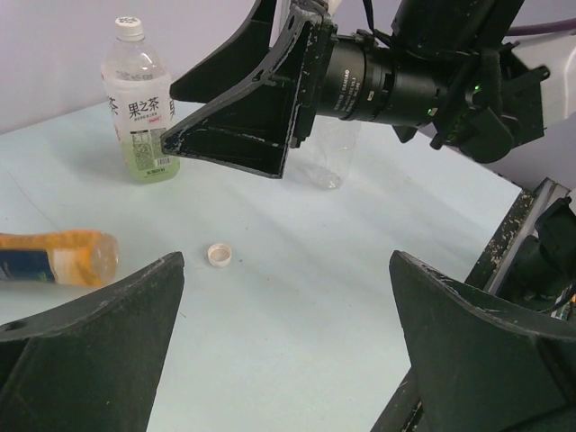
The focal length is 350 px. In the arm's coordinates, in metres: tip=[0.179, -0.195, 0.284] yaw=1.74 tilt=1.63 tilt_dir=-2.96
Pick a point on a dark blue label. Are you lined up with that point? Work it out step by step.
Dark blue label: pixel (19, 265)
Where the gripper would land if lowered vertically: (252, 425)
Error right in the image ≈ -0.267 m
Error up in the image ≈ 0.136 m
Image right, in the arm's axes = (cos(yaw), sin(yaw)) = (cos(1.74), sin(1.74)) = (-0.168, 0.986)
Image up, in the arm's axes = (-sin(yaw), cos(yaw)) = (-0.986, -0.168)
Move = error right × image right + error up × image up = -0.267 × (-0.168, 0.986) + 0.136 × (-0.986, -0.168) = (-0.089, -0.286) m
Target = tip + move = (0.179, -0.195) + (-0.089, -0.286) = (0.090, -0.481) m
Length of the move = √((-0.089)² + (-0.286)²) = 0.300 m
Lined up (within 0.02 m)? 0.300 ≥ 0.02, so no
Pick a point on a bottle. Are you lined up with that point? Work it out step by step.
Bottle: pixel (135, 72)
Where the gripper would land if lowered vertically: (252, 425)
Error right in the image ≈ -0.179 m
Error up in the image ≈ 0.342 m
Image right, in the arm's axes = (cos(yaw), sin(yaw)) = (cos(1.74), sin(1.74)) = (-0.168, 0.986)
Image up, in the arm's axes = (-sin(yaw), cos(yaw)) = (-0.986, -0.168)
Move = error right × image right + error up × image up = -0.179 × (-0.168, 0.986) + 0.342 × (-0.986, -0.168) = (-0.307, -0.234) m
Target = tip + move = (0.179, -0.195) + (-0.307, -0.234) = (-0.128, -0.429) m
Length of the move = √((-0.307)² + (-0.234)²) = 0.386 m
Lined up (within 0.02 m)? 0.386 ≥ 0.02, so no
